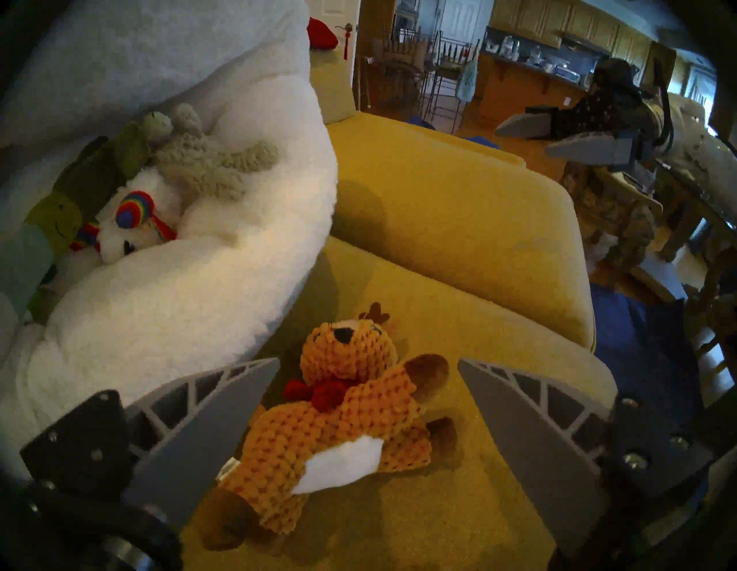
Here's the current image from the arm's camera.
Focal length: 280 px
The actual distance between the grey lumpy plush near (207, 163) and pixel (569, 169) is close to 77.3 inches.
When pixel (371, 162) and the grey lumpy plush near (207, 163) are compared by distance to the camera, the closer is the grey lumpy plush near (207, 163).
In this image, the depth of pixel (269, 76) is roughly 10.8 inches.
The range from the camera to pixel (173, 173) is 7.8 inches.
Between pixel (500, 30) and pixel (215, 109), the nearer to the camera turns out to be pixel (215, 109).
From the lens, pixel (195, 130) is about 8.3 inches away.
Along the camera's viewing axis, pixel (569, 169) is 59.4 inches out.
